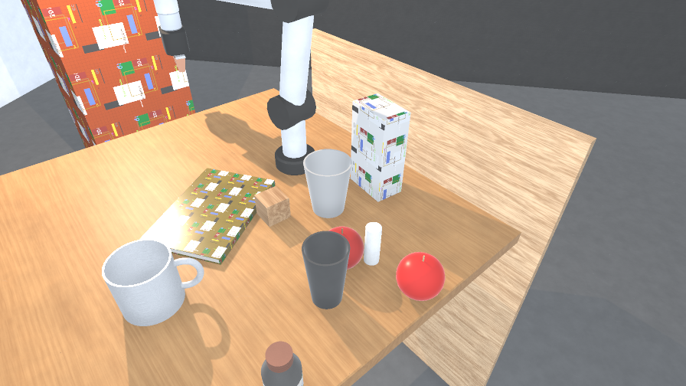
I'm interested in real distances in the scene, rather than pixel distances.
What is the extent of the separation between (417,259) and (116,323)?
1.472 ft

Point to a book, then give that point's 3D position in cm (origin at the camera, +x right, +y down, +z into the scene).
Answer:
[210,215], at (-24.6, 4.2, 77.0)

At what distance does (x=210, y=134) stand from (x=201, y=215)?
0.323m

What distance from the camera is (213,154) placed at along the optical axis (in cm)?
95.6

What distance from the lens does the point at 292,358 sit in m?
0.457

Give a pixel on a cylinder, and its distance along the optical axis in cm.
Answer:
(372, 243), 66.1 cm

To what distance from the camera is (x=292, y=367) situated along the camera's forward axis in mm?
460

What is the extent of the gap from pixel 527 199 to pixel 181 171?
2.478 ft

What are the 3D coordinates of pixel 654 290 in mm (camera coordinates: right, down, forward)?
(1342, 420, 1787)

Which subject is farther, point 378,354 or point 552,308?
point 552,308

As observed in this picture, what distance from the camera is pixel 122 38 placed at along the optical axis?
1.922 meters

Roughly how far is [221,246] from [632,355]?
161.7cm

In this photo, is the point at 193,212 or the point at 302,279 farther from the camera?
the point at 193,212

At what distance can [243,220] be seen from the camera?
29.91 inches

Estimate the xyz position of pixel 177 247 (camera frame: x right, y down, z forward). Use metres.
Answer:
(-0.281, 0.093, 0.705)

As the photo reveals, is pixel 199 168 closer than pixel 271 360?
No

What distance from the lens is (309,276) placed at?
23.07 inches

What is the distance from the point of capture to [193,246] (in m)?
0.707

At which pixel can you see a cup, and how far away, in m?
[326,275], 0.566 m

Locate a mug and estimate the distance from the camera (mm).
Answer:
(152, 292), 568 mm

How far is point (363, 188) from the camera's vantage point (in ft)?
2.808
